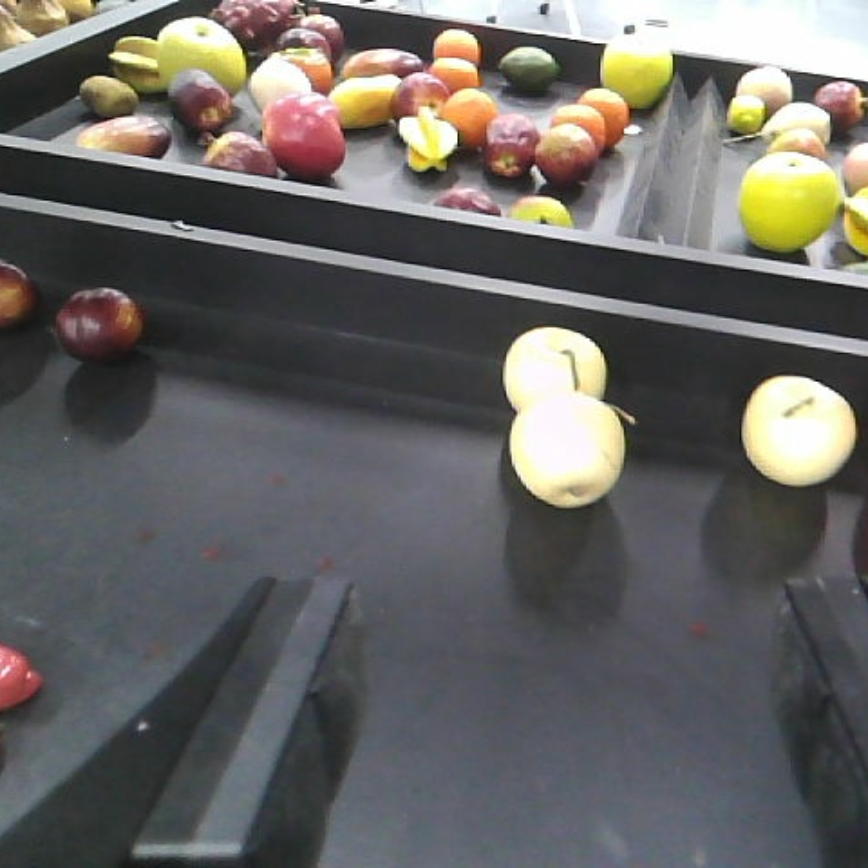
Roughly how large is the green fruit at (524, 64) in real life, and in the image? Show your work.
Real size ≈ 7.8 cm
Edge pixels: (511, 51), (548, 88)
Apparent size = √((548 - 511)² + (88 - 51)²) = 52 px
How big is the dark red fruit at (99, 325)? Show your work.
Real size ≈ 5.9 cm
Edge pixels: (99, 288), (99, 360)
Apparent size = 360 - 288 = 72 px
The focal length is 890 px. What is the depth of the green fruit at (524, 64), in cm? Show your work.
Distance = focal length × real size / apparent size = 890 × 7.8 / 52 = 133.5 cm
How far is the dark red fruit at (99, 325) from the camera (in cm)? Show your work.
Distance = focal length × real size / apparent size = 890 × 5.9 / 72 = 72.9 cm
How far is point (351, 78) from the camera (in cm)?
127.9
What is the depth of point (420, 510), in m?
0.636
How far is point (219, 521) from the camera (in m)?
0.610
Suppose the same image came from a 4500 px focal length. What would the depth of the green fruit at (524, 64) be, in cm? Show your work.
Distance = focal length × real size / apparent size = 4500 × 7.8 / 52 = 675.0 cm
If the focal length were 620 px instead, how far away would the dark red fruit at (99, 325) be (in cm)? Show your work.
Distance = focal length × real size / apparent size = 620 × 5.9 / 72 = 50.8 cm
